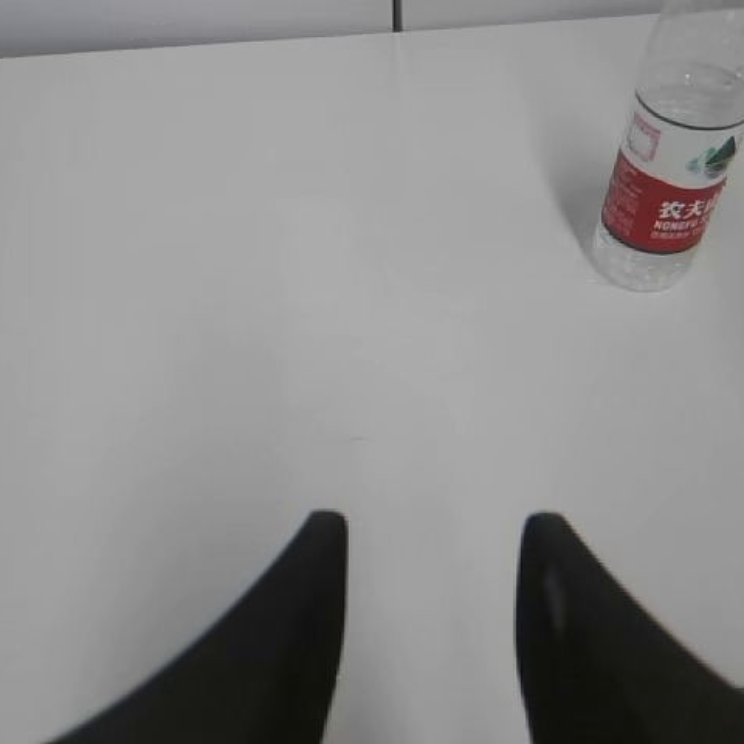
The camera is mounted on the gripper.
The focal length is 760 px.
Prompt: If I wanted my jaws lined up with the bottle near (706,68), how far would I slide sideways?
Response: 132 mm right

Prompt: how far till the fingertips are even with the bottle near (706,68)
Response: 295 mm

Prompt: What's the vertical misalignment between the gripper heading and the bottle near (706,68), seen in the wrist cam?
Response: 65 mm up

